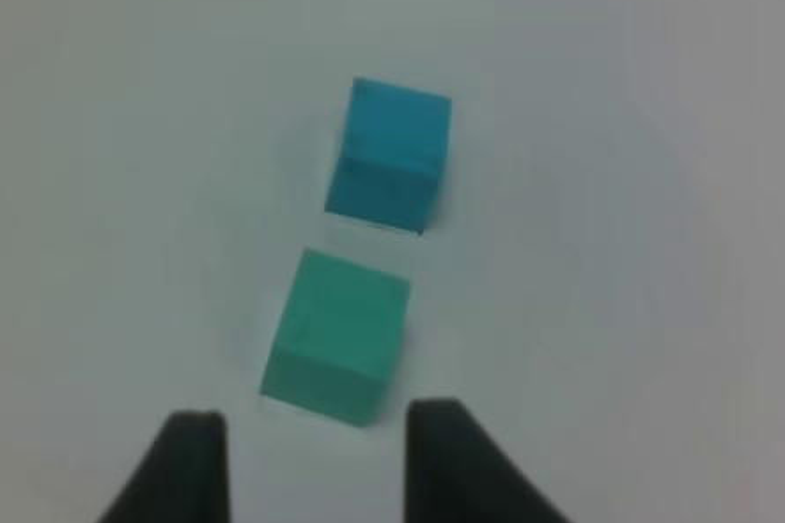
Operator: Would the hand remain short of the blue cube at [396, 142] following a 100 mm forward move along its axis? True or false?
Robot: True
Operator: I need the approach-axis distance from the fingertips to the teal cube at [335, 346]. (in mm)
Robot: 210 mm
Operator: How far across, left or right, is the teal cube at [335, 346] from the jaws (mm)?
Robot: Right 20 mm
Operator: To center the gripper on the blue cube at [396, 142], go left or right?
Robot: Right
